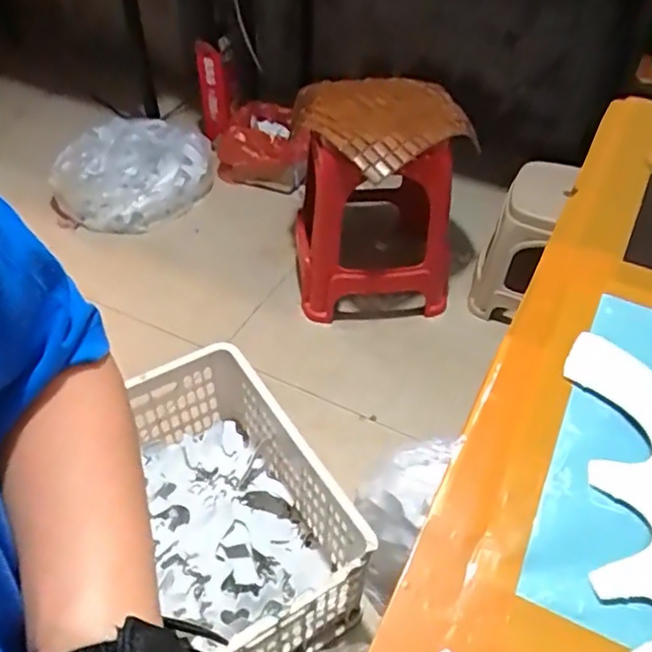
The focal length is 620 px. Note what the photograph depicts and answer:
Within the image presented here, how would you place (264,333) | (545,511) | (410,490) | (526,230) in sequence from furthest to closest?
(264,333) > (526,230) > (410,490) > (545,511)

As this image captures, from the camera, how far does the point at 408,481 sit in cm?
91.0

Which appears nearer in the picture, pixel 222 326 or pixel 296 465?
pixel 296 465

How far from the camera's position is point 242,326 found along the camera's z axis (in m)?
1.540

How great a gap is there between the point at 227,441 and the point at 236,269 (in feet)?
1.954

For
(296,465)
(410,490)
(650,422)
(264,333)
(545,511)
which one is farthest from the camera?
(264,333)

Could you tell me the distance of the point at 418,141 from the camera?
3.704ft

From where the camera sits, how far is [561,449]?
12.91 inches

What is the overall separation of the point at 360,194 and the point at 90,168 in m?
0.690

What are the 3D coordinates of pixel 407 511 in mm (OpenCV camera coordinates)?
(117, 266, 892)

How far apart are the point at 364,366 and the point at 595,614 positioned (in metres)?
1.146

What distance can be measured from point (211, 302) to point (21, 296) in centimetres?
133.0

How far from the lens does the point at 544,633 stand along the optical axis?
0.266 metres

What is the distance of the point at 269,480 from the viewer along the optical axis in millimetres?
1057

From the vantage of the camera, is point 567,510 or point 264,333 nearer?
point 567,510

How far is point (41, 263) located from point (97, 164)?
4.643 ft

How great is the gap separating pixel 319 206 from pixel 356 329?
303 mm

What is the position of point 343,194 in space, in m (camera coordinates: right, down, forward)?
(0.034, -0.253, 1.203)

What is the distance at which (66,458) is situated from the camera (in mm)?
288

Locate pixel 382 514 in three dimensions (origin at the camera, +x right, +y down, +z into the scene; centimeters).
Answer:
(8.3, 28.0, 92.5)

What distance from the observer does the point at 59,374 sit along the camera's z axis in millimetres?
297

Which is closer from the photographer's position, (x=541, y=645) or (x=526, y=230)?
(x=541, y=645)

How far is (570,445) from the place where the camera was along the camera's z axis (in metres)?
0.329
